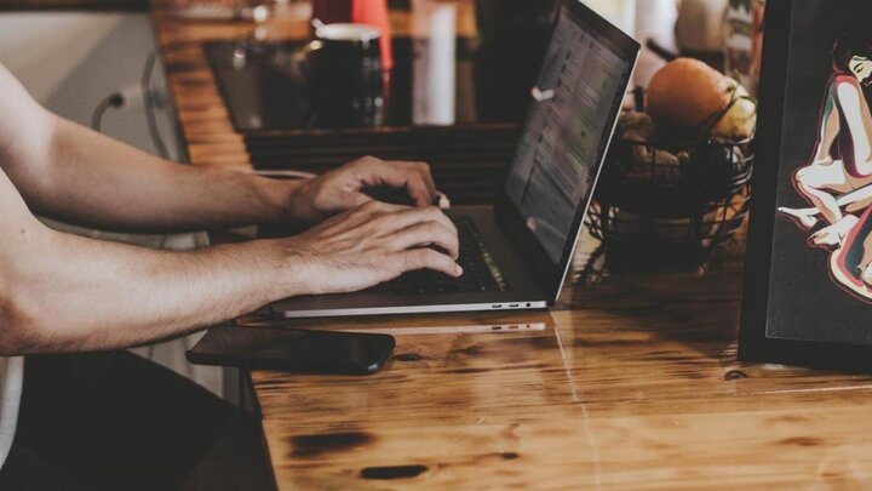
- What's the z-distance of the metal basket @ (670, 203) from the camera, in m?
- 1.62 m
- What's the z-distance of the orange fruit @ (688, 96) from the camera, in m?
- 1.62 m
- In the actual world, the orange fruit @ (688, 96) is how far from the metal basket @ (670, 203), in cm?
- 10 cm
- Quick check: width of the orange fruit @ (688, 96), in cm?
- 8 cm
